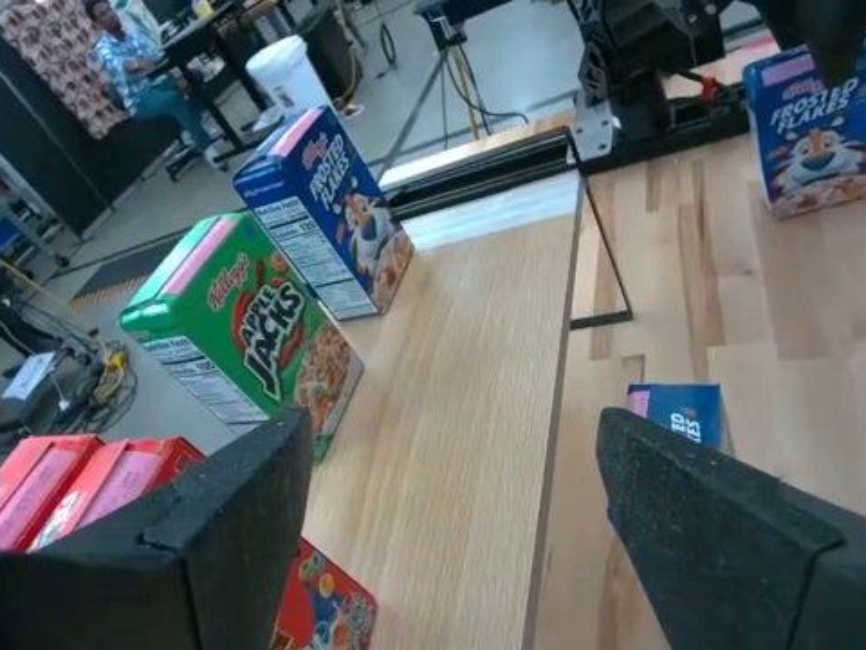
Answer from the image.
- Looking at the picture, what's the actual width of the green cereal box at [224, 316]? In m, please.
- 0.080 metres
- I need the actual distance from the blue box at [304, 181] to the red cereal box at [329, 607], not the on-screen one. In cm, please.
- 22.8 centimetres
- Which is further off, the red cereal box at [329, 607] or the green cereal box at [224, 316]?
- The green cereal box
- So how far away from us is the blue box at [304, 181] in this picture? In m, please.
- 0.339 metres
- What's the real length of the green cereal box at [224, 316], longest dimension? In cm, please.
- 12.6 centimetres
